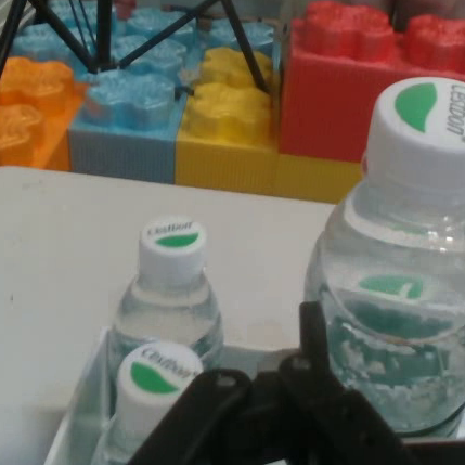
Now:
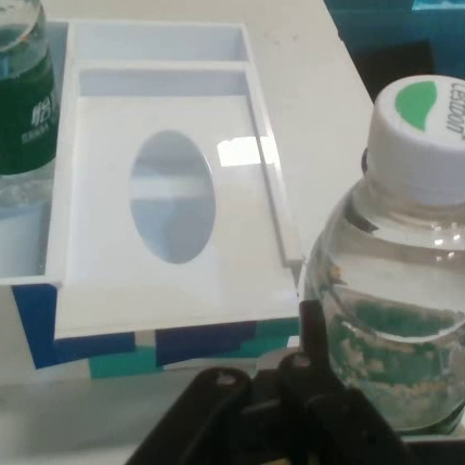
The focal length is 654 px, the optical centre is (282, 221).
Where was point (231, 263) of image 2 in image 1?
out of view
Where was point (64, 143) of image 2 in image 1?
out of view
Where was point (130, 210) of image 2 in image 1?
out of view
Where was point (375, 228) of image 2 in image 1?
moved
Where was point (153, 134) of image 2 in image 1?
out of view
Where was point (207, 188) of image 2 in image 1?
out of view
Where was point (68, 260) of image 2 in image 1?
out of view
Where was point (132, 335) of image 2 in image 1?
out of view
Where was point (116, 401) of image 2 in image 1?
out of view
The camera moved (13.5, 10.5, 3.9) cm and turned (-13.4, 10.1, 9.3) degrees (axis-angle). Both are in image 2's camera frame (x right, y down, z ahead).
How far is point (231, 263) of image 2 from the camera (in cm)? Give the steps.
Match in image 1: out of view, so can't triangulate
Depth by eye ≈ 28.9 cm
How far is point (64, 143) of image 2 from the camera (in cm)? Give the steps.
Match in image 1: out of view, so can't triangulate
Depth by eye ≈ 31.9 cm
